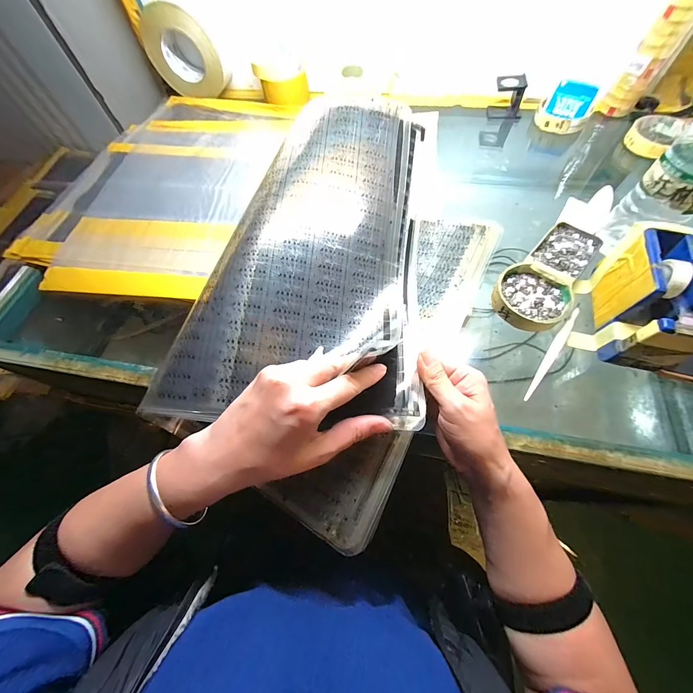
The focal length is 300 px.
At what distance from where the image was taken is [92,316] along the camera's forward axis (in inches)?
22.02

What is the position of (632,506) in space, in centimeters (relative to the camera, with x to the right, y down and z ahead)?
(84.6, 47.3, 88.0)

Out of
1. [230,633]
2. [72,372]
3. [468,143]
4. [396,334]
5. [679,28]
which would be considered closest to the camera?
[230,633]

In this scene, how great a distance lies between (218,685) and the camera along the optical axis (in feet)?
0.546

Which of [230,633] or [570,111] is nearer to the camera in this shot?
[230,633]

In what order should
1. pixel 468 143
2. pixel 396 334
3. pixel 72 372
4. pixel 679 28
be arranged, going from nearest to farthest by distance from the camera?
pixel 396 334 < pixel 72 372 < pixel 679 28 < pixel 468 143

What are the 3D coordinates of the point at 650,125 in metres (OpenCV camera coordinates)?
(0.502, -0.364, 0.491)

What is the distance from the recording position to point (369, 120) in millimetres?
346

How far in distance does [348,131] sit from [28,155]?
4.012 feet

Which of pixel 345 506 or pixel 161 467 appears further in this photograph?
pixel 345 506

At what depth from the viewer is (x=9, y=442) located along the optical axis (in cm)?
113.3

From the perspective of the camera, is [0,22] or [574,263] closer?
[574,263]

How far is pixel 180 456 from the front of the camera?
21.0 centimetres

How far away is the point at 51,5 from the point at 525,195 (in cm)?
107.2

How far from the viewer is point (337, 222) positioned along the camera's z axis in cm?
31.9

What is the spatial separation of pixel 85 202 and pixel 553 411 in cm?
82.6

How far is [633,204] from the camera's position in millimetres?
343

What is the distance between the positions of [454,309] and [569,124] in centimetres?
45.3

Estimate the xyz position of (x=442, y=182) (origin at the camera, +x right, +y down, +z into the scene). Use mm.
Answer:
(226, -388, 704)

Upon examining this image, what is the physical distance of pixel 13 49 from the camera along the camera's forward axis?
74.0 centimetres

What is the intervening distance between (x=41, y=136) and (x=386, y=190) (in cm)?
128.1

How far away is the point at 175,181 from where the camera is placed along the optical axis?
48.6cm

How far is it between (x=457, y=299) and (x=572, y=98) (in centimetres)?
46.2
